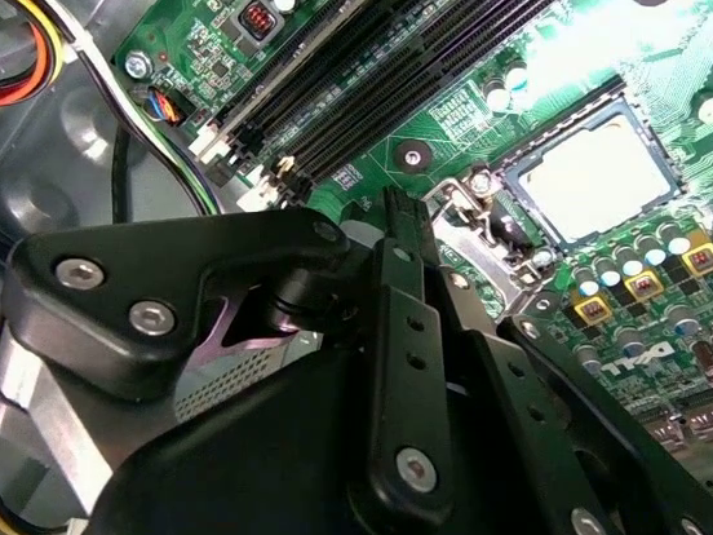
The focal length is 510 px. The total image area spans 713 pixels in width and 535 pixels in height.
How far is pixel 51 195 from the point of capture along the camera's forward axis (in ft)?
0.65

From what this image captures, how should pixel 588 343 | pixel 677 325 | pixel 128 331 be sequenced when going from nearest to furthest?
pixel 128 331 → pixel 677 325 → pixel 588 343

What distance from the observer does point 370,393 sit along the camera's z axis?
76mm

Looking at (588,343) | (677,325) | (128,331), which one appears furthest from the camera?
(588,343)

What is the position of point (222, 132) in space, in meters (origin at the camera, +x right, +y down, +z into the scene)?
(-0.033, -0.033, 0.124)

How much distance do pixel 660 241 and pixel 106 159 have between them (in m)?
0.19

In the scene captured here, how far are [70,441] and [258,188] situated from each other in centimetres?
9.7

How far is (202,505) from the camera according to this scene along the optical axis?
0.184 ft

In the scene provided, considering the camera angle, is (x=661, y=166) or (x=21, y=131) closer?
(x=661, y=166)

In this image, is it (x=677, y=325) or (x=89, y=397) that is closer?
(x=89, y=397)

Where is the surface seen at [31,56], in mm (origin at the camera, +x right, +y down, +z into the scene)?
(-83, -54, 129)

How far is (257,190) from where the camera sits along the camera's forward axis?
6.03 inches

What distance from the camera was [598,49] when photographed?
0.431 ft

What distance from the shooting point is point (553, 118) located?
0.14 metres

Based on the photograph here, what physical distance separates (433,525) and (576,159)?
0.12 metres

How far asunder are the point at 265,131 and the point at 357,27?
4.1 centimetres

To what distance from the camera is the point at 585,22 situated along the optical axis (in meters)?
0.13

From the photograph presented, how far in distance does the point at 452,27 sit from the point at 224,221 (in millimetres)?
78

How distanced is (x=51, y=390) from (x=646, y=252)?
16.3 cm

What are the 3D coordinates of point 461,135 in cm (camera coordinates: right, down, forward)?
(3.2, -4.0, 15.2)

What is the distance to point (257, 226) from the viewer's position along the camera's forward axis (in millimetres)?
105

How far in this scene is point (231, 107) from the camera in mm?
146

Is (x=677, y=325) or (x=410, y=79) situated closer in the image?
(x=410, y=79)
